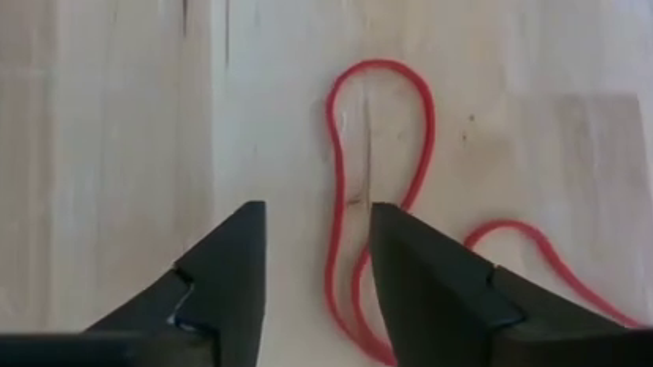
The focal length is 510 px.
In terms of distance from the camera, does point (638, 93) exceed point (220, 178)? -> yes
If I'm looking through this camera, how far away is point (218, 161)? -> 14.4 cm
In this image, is point (81, 153) over 27 cm away from the camera? -> no
Of the two, point (387, 235) and point (600, 251), which one is farther back? -> point (600, 251)
